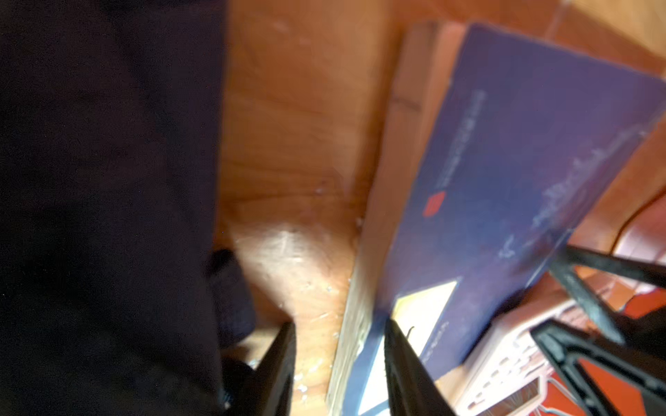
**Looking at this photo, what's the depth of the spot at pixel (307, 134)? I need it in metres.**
approx. 0.059 metres

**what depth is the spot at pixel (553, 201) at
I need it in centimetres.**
approx. 9.7 centimetres

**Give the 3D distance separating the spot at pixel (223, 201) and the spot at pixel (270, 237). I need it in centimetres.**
approx. 1.7 centimetres

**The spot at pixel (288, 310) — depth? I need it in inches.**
approx. 3.6 inches

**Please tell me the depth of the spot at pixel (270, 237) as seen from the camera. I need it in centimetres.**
approx. 7.1 centimetres

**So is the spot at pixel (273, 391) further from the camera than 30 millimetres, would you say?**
yes

